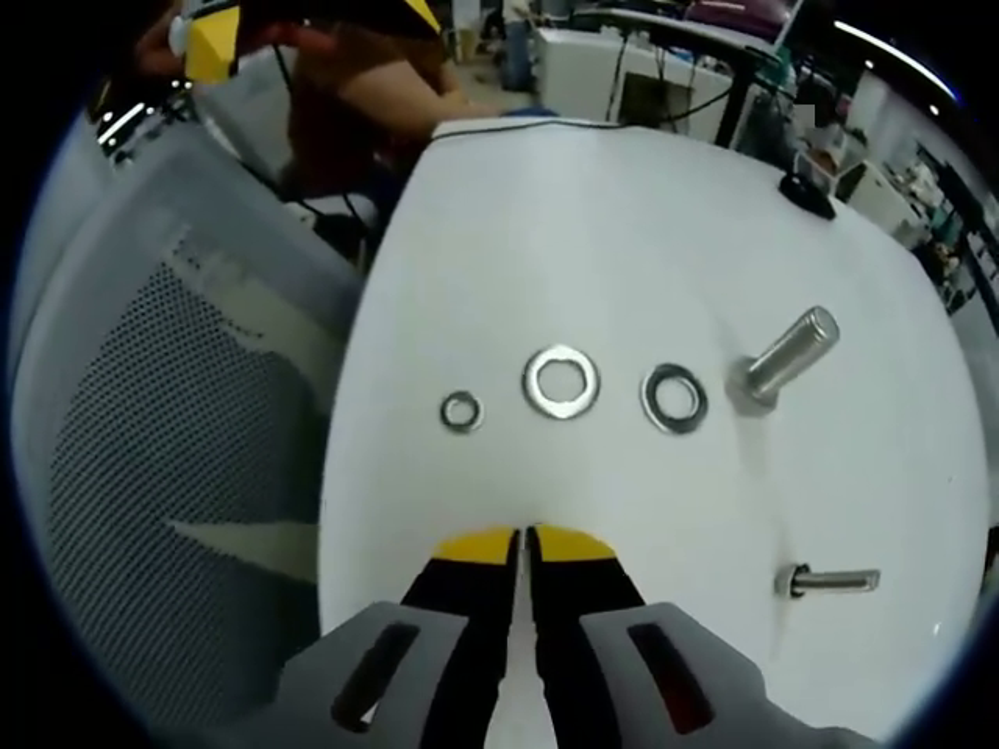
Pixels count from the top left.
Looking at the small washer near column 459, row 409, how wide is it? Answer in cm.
1.8 cm, roughly.
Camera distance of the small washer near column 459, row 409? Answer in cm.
Around 14.7 cm.
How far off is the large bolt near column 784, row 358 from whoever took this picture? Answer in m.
0.109 m.
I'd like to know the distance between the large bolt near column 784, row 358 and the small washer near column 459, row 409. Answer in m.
0.149 m or so.
